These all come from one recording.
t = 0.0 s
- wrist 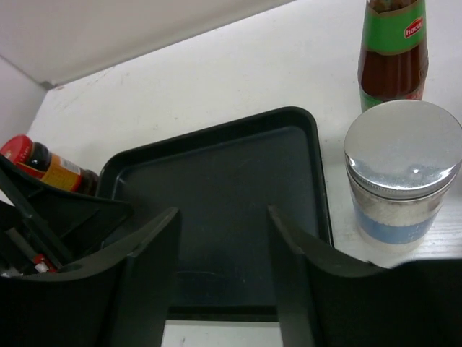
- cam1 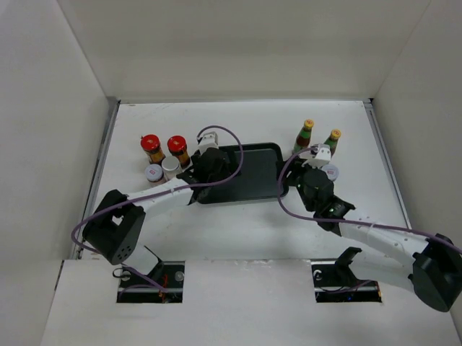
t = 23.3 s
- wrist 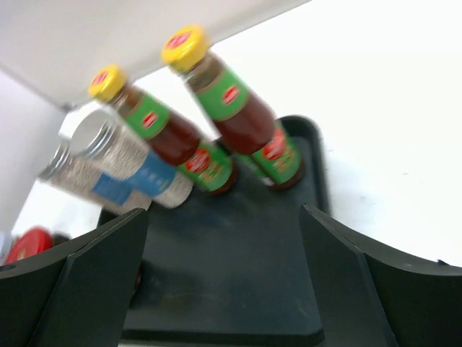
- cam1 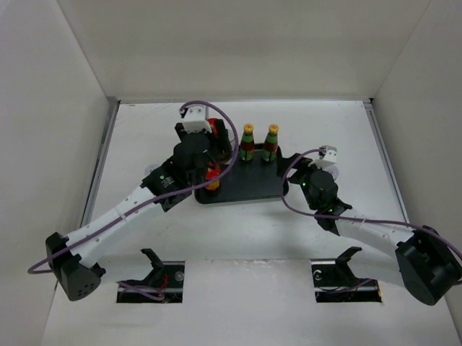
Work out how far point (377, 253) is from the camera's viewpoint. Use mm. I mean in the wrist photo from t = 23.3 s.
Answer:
~82 millimeters
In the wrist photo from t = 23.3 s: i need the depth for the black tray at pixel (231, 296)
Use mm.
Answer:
~293 millimeters
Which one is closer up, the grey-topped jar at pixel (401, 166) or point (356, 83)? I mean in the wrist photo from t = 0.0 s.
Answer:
the grey-topped jar at pixel (401, 166)
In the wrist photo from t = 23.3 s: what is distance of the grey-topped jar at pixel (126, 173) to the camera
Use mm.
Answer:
~320 millimeters
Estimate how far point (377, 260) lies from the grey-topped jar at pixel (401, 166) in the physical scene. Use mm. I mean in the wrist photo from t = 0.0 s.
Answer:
~152 millimeters
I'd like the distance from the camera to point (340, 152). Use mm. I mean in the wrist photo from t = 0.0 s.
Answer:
~324 millimeters
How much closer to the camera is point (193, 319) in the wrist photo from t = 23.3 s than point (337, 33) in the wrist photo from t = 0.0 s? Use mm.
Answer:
102 millimeters
